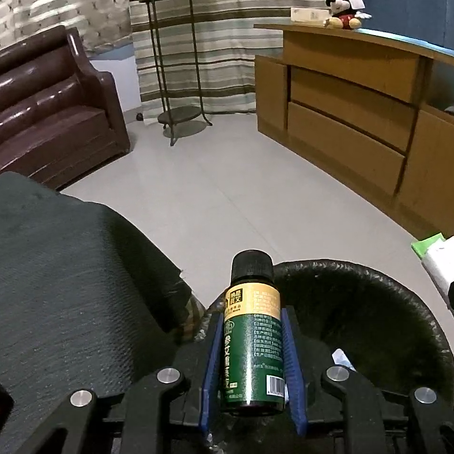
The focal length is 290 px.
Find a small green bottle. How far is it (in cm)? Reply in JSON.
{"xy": [254, 356], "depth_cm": 9.2}
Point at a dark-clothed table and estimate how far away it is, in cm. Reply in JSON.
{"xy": [25, 261], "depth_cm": 17.9}
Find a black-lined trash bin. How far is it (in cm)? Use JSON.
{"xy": [414, 309], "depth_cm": 24.8}
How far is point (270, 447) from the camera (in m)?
0.208
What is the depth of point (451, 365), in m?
0.198
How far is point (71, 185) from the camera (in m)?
1.368
